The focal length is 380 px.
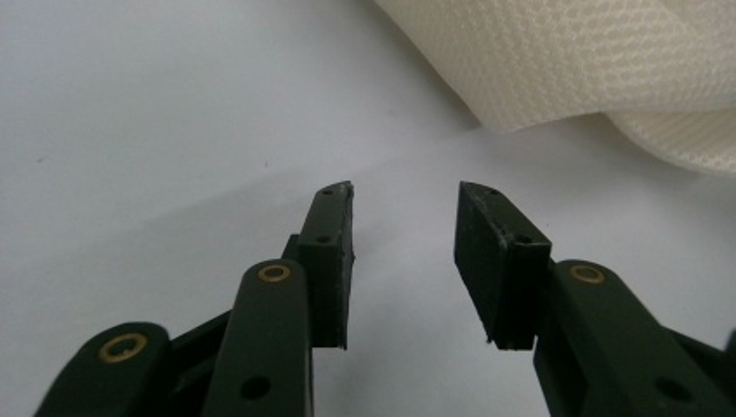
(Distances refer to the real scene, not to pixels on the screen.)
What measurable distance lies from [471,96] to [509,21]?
31 mm

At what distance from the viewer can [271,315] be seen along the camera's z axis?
0.202 ft

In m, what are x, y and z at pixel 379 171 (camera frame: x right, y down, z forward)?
(0.004, -0.015, 0.150)

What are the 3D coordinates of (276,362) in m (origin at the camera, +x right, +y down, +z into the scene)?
(-0.013, 0.022, 0.053)

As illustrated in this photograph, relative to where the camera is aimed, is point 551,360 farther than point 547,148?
No

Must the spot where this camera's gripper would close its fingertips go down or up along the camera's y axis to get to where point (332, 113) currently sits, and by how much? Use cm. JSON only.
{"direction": "up", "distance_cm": 4.1}

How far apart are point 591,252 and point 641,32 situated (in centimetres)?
8.6

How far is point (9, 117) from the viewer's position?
5.01 inches

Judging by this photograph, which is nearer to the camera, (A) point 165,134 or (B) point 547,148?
(A) point 165,134

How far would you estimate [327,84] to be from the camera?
15.8 centimetres

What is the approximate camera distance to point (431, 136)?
161mm

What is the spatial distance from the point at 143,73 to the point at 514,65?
138 millimetres

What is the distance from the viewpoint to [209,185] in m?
0.134

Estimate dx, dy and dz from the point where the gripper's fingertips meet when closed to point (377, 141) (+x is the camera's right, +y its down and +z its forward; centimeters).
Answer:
(-0.6, -2.9, 4.3)

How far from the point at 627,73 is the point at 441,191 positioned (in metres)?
0.074

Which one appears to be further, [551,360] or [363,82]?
[363,82]

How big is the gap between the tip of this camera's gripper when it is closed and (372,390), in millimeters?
60

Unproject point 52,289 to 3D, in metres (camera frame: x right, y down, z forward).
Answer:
(-0.096, 0.025, 0.114)

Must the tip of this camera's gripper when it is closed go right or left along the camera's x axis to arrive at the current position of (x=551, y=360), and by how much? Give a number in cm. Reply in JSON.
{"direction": "right", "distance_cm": 2.4}

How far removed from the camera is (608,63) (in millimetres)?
124

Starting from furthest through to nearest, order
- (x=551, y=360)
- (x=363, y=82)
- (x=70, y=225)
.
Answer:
(x=363, y=82)
(x=70, y=225)
(x=551, y=360)

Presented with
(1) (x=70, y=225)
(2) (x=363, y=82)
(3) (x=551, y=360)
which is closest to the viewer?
(3) (x=551, y=360)

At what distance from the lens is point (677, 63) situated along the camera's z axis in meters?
0.125

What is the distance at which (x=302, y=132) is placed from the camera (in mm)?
148

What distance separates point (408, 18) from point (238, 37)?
71 mm

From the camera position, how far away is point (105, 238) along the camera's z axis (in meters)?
0.121

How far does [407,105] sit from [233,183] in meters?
0.080
